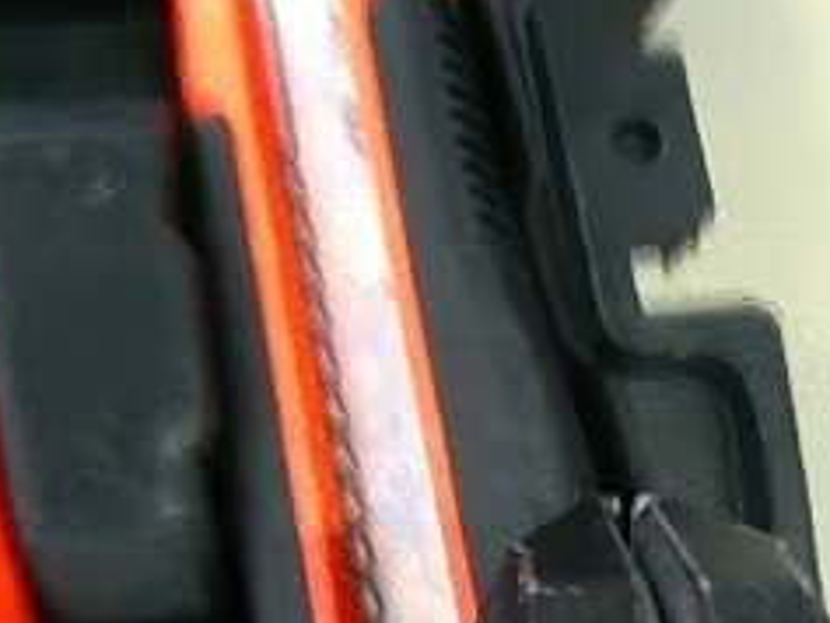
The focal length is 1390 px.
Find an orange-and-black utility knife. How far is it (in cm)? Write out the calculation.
Position in the image: (397, 348)
Endpoints: (240, 449), (571, 414)
Apparent size = sqrt((571 - 240)^2 + (449 - 414)^2) = 333 px
Real size ≈ 3.0 cm
Depth = focal length * real size / apparent size = 1390 * 3.0 / 333 = 12.5 cm
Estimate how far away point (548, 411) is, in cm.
12.3
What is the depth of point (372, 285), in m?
0.13
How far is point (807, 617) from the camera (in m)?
0.07
